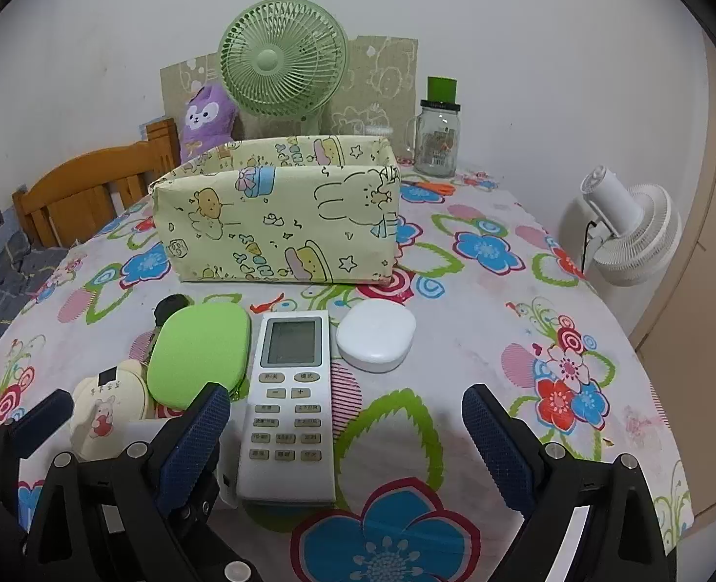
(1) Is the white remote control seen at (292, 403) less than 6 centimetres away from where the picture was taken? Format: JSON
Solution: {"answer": false}
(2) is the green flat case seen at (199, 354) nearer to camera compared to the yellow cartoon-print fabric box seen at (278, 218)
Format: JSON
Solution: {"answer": true}
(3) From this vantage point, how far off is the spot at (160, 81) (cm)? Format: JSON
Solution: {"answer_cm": 48.3}
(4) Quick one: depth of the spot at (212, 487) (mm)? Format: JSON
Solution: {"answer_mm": 82}
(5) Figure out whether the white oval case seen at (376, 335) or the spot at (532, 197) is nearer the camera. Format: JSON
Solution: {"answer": "white oval case seen at (376, 335)"}
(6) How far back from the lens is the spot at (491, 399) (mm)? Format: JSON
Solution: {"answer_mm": 96}
